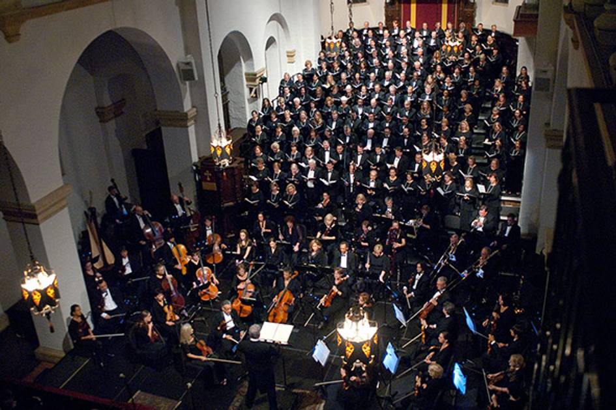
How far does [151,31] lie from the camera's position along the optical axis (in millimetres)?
12383

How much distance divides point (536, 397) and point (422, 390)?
4831mm

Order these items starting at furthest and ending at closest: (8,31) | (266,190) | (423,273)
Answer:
(266,190), (423,273), (8,31)

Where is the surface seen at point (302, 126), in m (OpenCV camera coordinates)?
(-0.13, -1.90, 15.36)

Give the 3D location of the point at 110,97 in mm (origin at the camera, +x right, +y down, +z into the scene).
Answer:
(-4480, -2447, 14414)

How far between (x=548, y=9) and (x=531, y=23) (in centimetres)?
179

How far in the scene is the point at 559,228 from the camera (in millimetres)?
2982

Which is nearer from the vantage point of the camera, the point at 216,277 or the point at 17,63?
the point at 17,63

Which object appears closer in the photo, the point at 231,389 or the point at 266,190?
the point at 231,389

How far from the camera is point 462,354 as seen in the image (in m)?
9.72

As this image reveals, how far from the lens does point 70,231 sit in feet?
32.9

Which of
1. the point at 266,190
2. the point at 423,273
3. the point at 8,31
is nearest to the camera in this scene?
the point at 8,31

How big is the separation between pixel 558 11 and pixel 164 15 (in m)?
7.42

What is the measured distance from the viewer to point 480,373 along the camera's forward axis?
905 centimetres

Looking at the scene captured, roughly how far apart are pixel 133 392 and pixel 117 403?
142 cm

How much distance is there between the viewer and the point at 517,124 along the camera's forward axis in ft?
45.8

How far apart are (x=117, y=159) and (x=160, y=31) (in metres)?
3.59

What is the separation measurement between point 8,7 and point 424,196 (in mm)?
7872

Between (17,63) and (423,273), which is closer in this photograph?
(17,63)

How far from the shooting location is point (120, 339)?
10688 millimetres

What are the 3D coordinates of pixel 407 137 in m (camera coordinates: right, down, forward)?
(2.23, -1.51, 14.23)

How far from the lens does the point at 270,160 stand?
14422 mm

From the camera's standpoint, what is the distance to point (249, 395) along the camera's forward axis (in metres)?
8.86
